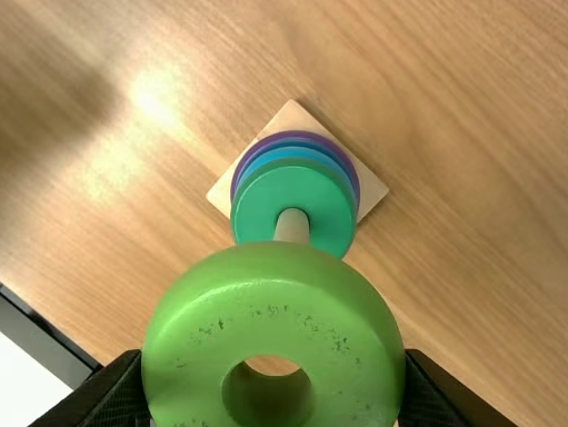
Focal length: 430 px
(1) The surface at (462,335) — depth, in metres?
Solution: 0.310
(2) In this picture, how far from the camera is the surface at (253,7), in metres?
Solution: 0.270
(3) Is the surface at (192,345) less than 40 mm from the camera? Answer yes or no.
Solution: No.
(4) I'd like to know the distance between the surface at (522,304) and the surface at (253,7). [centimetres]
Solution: 27.0
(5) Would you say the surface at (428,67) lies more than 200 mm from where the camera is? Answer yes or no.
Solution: Yes.
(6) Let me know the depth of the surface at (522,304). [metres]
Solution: 0.303
